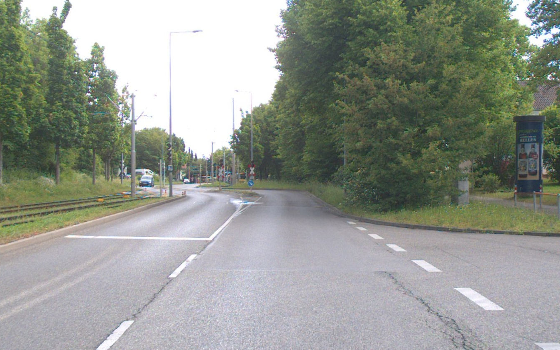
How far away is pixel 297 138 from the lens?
59.2 m

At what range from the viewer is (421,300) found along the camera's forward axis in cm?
838

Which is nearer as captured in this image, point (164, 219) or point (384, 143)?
point (164, 219)

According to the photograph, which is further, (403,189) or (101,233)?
(403,189)

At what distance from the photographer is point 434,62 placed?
25.6m

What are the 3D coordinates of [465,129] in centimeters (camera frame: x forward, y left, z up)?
(2641, -736, 174)

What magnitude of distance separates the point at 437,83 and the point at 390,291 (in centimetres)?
1952

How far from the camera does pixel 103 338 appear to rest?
6465 mm

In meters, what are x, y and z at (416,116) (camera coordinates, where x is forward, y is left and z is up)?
(26.37, -5.39, 2.23)

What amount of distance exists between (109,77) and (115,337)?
54.8 metres

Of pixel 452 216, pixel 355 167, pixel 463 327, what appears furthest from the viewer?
pixel 355 167

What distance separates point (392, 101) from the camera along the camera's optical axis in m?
26.2

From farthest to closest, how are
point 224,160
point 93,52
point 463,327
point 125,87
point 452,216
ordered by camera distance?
point 125,87 > point 224,160 > point 93,52 > point 452,216 > point 463,327

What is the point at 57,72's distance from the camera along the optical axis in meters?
48.5

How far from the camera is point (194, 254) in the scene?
1327cm

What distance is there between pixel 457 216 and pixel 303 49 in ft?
41.7

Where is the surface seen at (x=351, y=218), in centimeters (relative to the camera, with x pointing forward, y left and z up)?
(2557, -274, -159)

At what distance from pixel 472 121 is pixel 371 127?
4.22 metres

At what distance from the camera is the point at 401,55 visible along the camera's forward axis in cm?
2491

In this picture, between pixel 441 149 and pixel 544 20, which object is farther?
pixel 544 20

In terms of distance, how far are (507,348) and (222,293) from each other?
158 inches

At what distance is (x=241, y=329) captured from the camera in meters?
6.80

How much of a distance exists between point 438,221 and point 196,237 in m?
8.60
